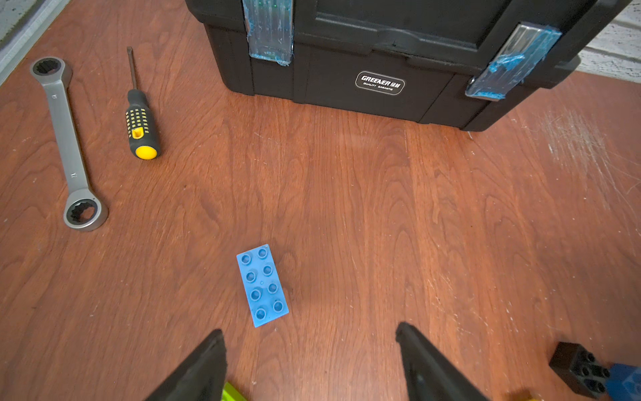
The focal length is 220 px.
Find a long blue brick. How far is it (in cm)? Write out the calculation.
Pixel: (262, 285)
Edges: (245, 291), (279, 280)
Span in pixels = sqrt((279 - 245)^2 + (291 - 280)^2) = 36 px
True span: about 3.1 cm
Distance from the camera = focal length * true span / span in pixels = 220 * 3.1 / 36 = 18.9 cm
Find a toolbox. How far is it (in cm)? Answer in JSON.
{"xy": [382, 69], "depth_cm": 24.8}
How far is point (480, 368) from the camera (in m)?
0.220
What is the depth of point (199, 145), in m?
0.269
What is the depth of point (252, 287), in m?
0.203
